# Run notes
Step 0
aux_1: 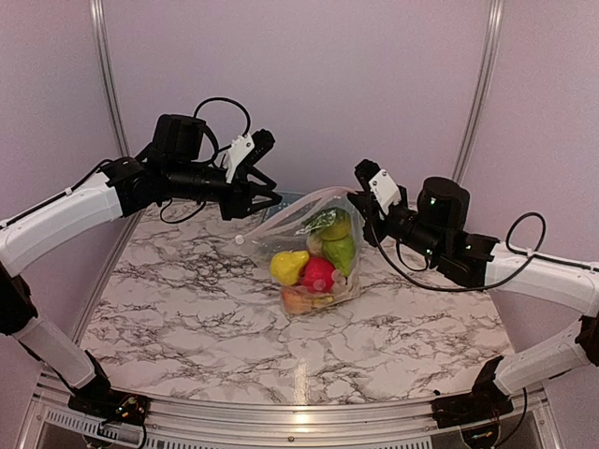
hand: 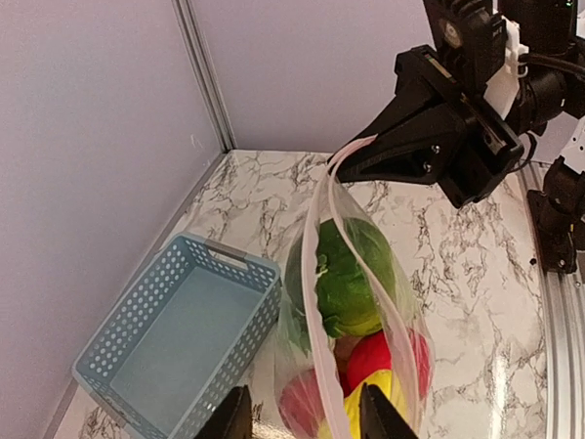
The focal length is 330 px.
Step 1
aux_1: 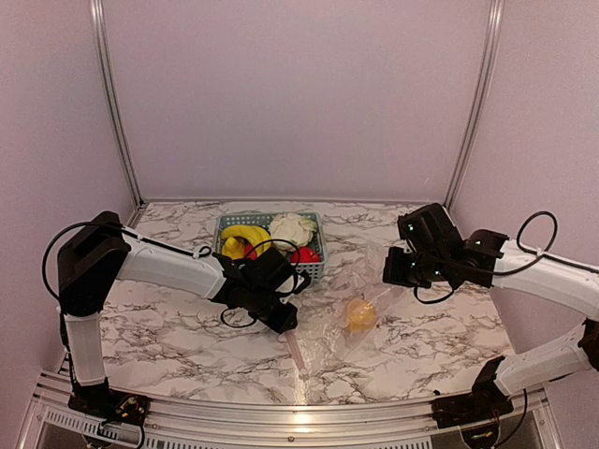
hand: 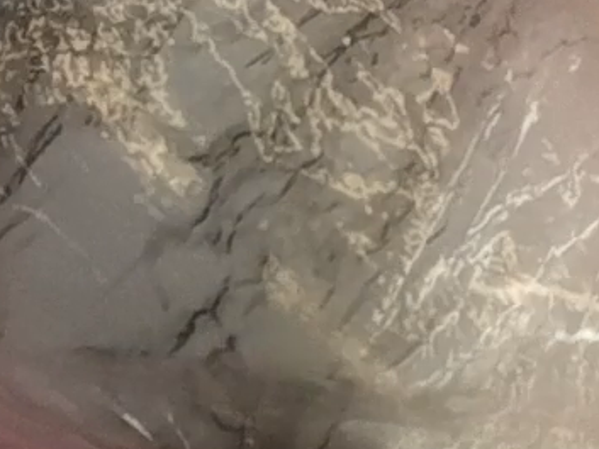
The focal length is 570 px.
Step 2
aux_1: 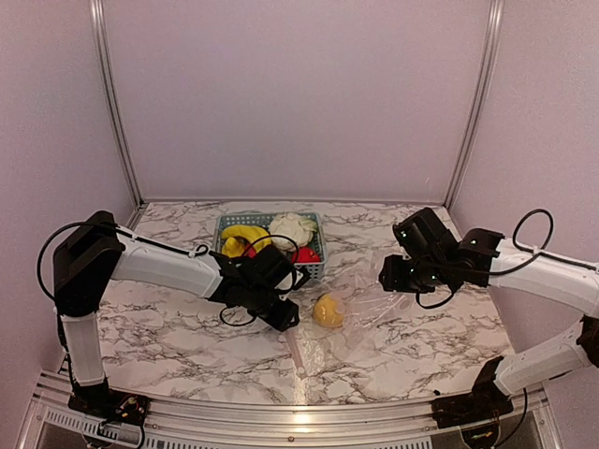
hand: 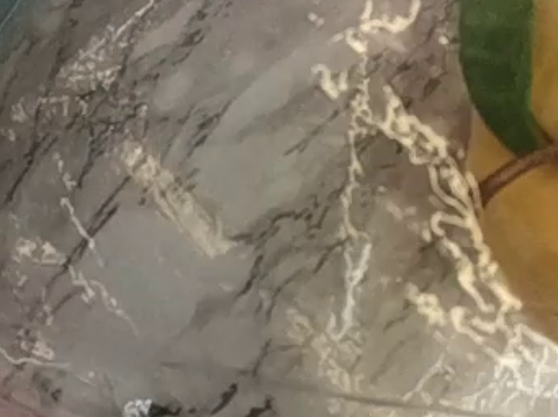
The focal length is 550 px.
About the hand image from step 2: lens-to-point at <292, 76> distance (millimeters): 114
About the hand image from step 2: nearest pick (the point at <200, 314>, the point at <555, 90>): point at <555, 90>
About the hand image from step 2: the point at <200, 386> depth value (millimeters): 103
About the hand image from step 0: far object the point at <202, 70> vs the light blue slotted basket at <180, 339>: point at <202, 70>
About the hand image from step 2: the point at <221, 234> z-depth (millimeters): 108
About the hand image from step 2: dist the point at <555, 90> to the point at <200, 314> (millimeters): 74
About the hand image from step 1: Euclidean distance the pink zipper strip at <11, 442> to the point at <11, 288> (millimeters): 29
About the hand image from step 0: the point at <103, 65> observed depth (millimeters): 484
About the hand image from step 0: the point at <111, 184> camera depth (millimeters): 553
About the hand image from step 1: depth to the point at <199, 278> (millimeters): 98
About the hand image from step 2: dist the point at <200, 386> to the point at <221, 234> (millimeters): 30
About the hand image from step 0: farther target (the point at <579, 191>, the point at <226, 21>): point at <226, 21>
